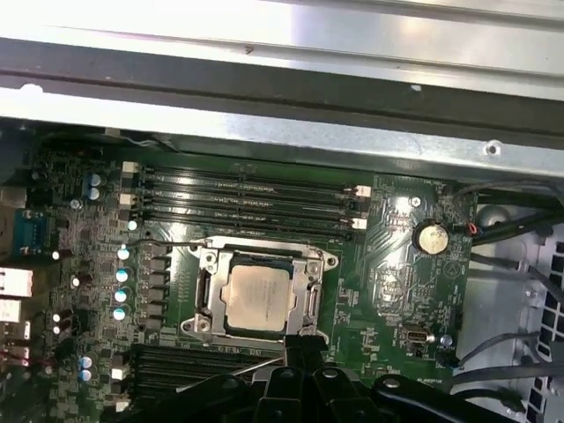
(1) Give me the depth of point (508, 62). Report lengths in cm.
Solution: 25.8
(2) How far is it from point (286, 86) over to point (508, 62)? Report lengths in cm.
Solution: 25.5
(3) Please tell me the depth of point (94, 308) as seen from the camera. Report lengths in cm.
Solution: 24.4
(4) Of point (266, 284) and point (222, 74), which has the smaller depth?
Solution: point (222, 74)
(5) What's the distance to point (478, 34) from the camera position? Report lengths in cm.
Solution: 25.7
